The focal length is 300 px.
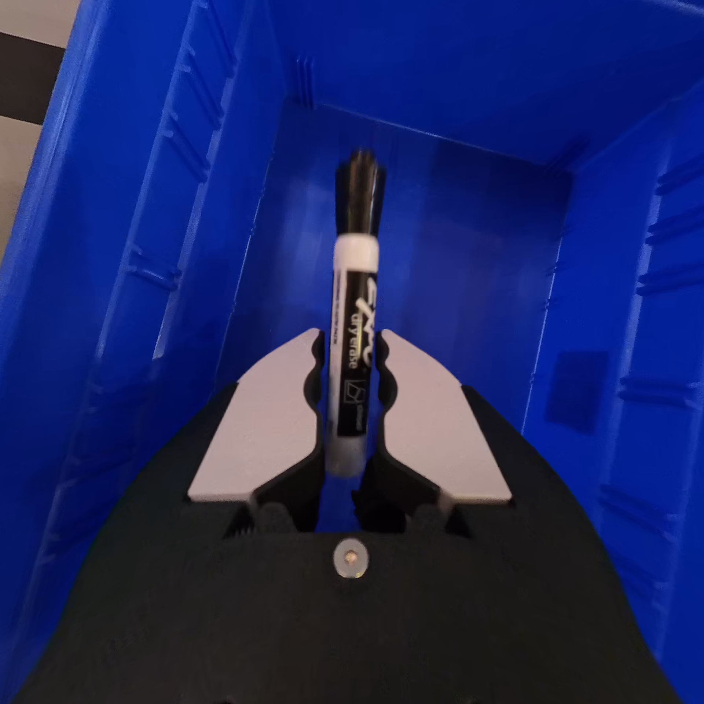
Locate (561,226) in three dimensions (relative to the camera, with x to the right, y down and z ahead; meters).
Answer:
(0.132, -0.079, 0.186)

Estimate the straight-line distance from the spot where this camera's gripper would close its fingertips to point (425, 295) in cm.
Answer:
6.3

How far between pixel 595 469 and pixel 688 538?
1.38 inches

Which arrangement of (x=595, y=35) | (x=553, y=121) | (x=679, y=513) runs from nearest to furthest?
(x=679, y=513), (x=595, y=35), (x=553, y=121)

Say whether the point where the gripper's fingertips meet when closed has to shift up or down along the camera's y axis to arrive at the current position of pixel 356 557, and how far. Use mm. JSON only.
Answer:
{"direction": "down", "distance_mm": 44}

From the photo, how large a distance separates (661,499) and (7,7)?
1.329ft

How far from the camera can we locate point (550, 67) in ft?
0.448

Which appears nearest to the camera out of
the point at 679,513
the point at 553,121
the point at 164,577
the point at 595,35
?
the point at 164,577

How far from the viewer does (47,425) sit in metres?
0.083

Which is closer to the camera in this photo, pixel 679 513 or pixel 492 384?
pixel 679 513

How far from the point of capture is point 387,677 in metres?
0.038

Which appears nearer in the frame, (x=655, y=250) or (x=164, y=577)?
(x=164, y=577)

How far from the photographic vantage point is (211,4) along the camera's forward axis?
105 mm

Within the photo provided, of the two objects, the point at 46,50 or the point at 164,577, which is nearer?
the point at 164,577

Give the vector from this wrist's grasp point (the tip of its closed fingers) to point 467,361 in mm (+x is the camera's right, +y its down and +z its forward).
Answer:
(71, 14, 34)

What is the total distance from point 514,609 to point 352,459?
0.227 feet

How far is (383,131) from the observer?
0.182m

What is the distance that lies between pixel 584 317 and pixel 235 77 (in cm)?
20.1

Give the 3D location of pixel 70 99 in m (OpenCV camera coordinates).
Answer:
(-0.068, -0.061, 0.072)

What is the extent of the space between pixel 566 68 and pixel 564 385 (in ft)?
0.493

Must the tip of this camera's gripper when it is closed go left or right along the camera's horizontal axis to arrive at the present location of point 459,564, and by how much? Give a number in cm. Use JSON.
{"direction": "right", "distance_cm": 1.9}

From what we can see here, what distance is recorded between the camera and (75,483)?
0.095 m

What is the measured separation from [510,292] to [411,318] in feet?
0.210

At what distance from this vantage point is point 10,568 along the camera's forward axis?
0.268ft

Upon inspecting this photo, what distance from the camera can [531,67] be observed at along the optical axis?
0.453 ft

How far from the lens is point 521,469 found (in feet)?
0.227

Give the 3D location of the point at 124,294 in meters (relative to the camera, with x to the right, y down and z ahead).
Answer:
(-0.075, -0.019, 0.097)
